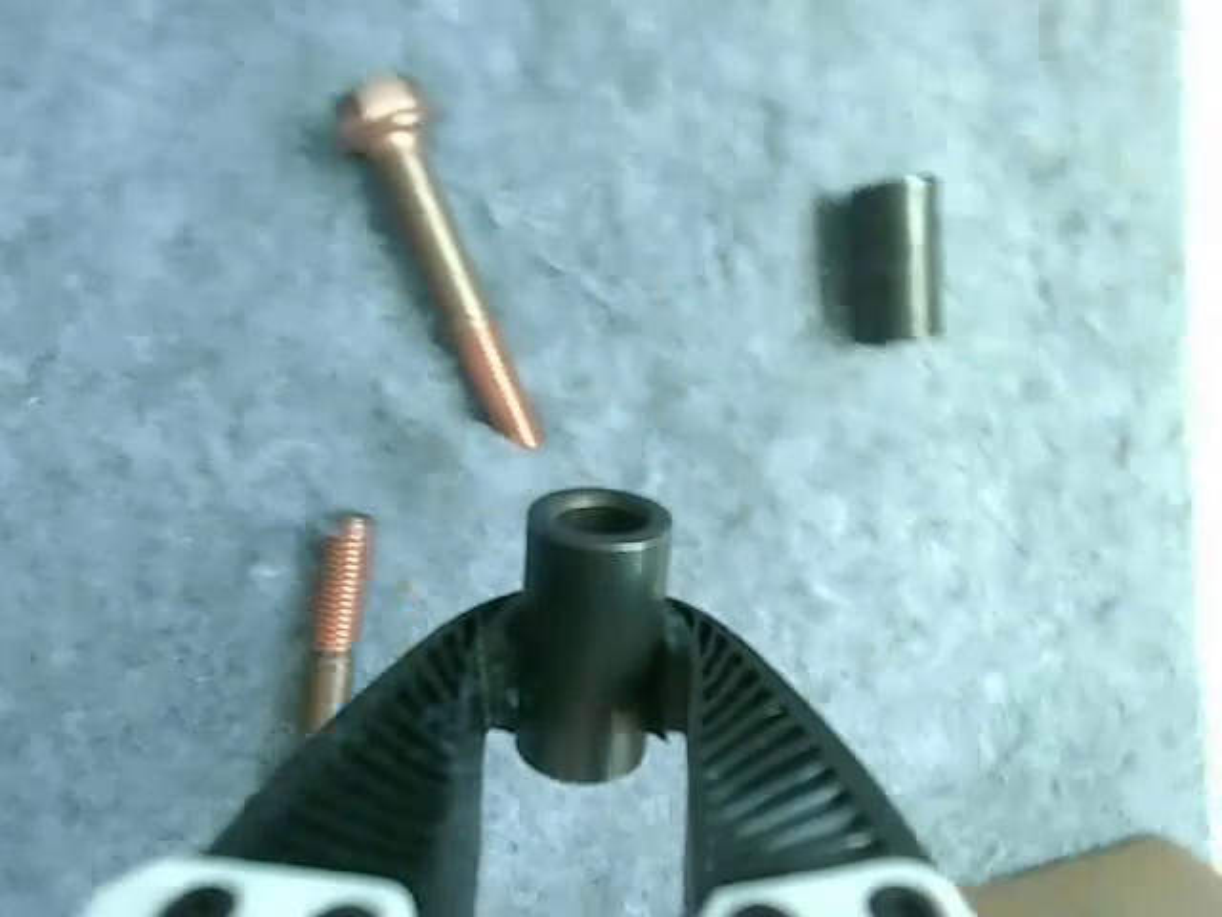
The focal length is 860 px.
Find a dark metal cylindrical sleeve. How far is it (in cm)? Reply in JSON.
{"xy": [587, 621], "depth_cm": 10.8}
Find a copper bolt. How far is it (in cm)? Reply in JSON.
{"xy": [384, 115], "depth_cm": 15.1}
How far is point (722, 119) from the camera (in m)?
0.179
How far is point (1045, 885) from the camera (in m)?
0.223
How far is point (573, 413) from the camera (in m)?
0.183
